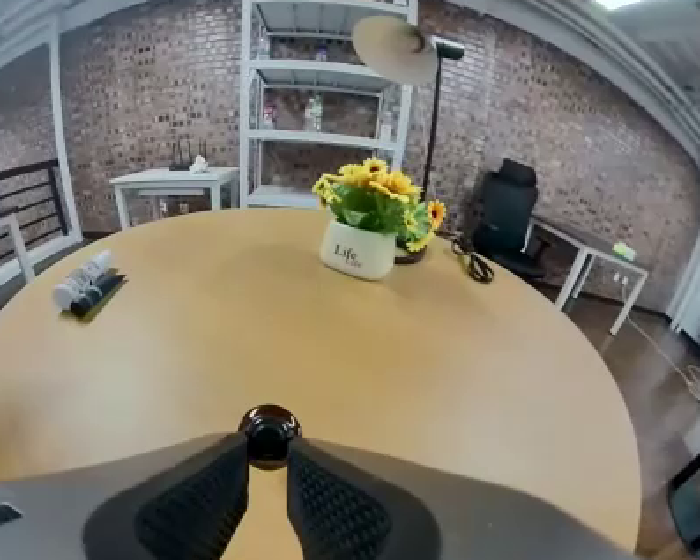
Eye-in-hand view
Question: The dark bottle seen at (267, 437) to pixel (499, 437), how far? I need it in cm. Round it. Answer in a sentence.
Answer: The 3D distance between the dark bottle seen at (267, 437) and pixel (499, 437) comes to 23cm.

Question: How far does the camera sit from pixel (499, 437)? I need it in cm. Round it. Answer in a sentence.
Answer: The range from the camera to pixel (499, 437) is 22cm.

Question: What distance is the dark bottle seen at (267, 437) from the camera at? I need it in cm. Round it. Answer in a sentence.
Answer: In camera coordinates, the dark bottle seen at (267, 437) has a depth of 10cm.

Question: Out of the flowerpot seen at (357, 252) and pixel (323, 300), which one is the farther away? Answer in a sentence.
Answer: Of the pair the flowerpot seen at (357, 252) and pixel (323, 300), the one farther out is the flowerpot seen at (357, 252).

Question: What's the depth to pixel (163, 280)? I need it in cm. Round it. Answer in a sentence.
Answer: The estimated depth of pixel (163, 280) from the camera is 33cm.

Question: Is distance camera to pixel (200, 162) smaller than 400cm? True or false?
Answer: True

